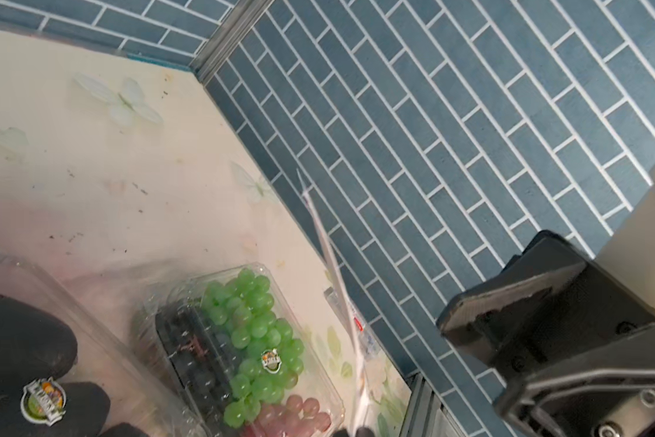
hmm, the sticker at column 44, row 396... left of my hand or right?
Answer:
Left.
How much reach is still needed along the approach axis to get level with the sticker at column 44, row 396? No need to be exact.
Answer:
Roughly 9 cm.
